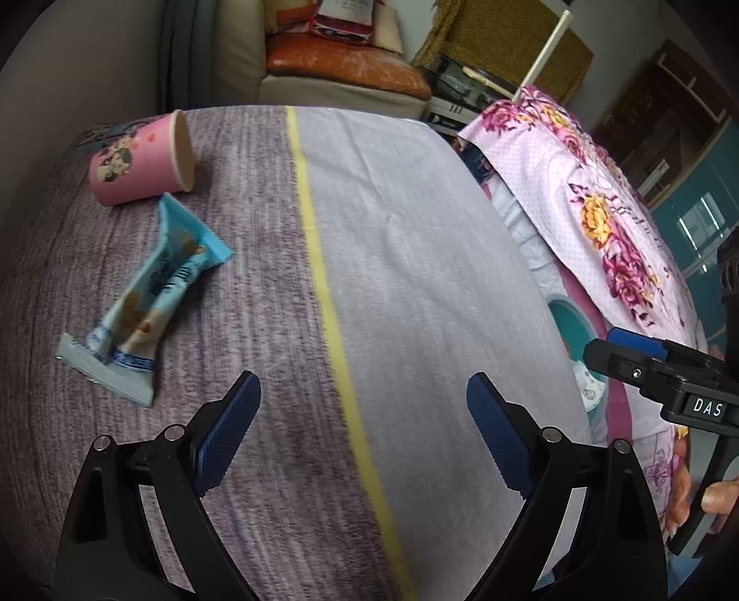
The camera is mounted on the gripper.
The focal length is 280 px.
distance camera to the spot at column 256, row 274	0.188 m
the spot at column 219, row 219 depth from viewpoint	0.199 m
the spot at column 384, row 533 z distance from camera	0.132 m
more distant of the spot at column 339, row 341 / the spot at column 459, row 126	the spot at column 459, row 126
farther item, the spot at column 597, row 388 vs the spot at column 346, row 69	the spot at column 346, row 69
